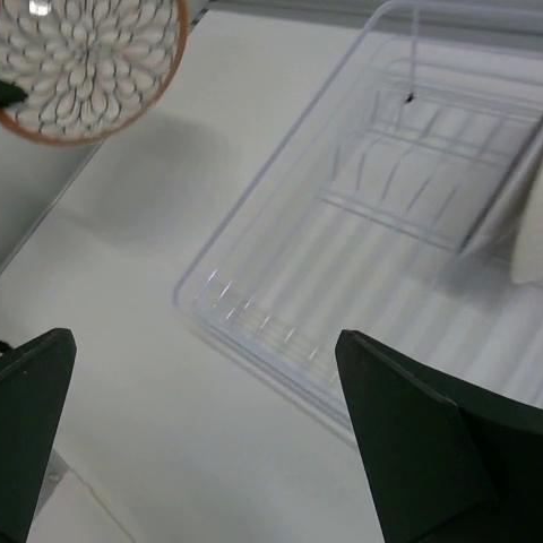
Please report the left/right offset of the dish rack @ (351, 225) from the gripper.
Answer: right: 16.6 cm
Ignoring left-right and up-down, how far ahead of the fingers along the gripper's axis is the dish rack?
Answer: 29.1 cm
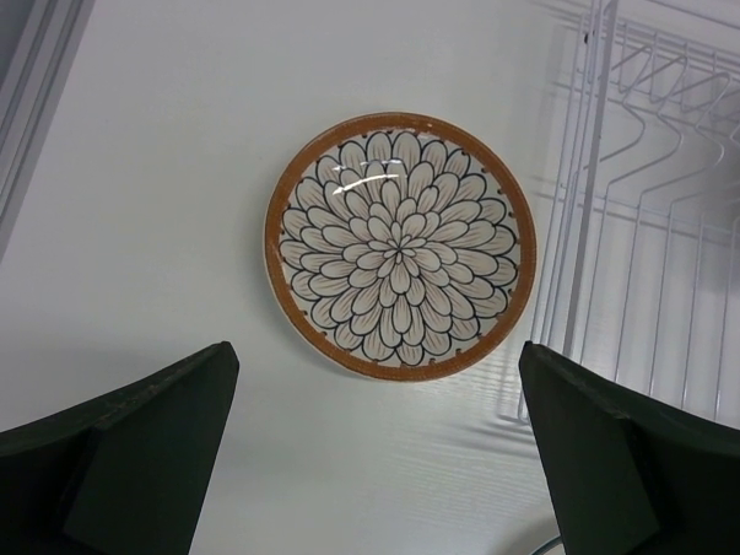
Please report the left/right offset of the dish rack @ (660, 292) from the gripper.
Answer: right: 23.9 cm
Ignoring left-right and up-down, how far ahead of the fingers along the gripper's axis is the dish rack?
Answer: 18.5 cm
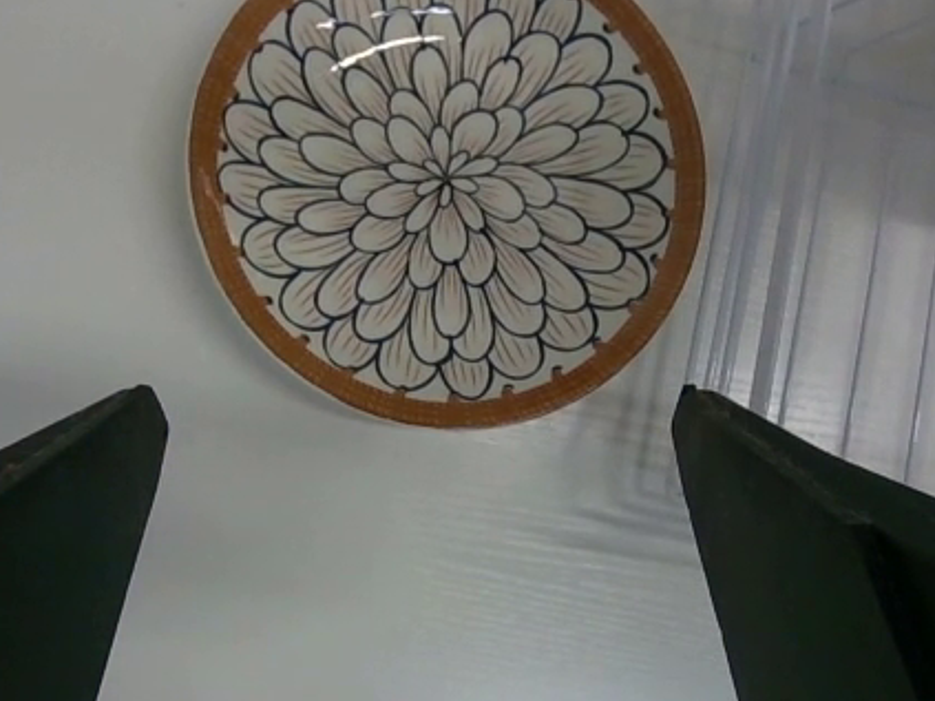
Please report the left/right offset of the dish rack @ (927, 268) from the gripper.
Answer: right: 23.0 cm
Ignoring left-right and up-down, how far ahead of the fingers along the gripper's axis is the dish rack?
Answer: 18.6 cm
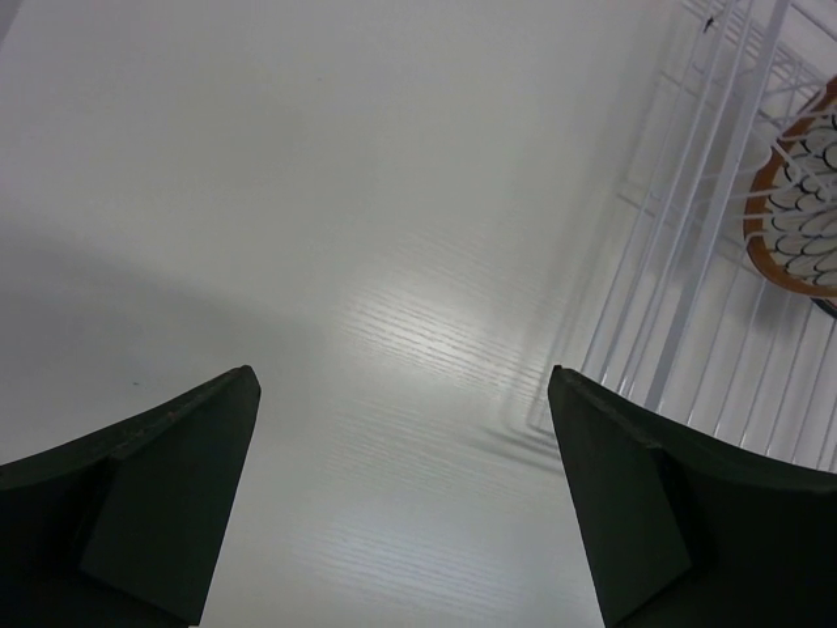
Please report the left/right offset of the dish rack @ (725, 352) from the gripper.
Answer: right: 26.5 cm
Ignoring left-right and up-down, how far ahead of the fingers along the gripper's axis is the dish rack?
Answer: 17.0 cm
